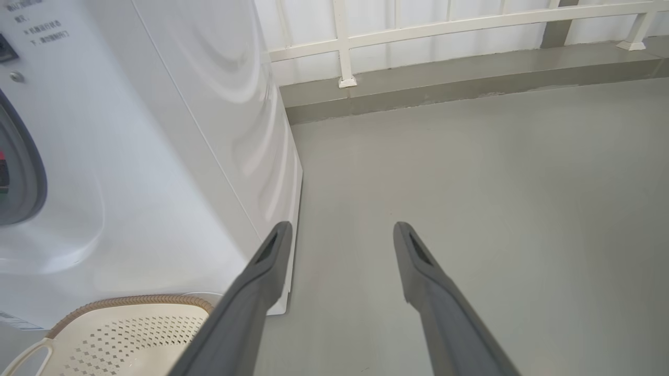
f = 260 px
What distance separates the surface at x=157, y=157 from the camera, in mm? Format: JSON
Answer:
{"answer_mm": 210}
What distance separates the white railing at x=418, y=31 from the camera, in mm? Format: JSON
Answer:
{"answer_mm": 863}
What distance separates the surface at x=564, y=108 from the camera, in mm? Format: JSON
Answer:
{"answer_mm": 765}
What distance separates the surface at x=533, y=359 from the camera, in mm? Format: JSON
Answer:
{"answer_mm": 343}
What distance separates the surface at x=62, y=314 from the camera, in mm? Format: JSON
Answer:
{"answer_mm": 418}
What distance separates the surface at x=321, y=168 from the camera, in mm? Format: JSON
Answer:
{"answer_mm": 747}
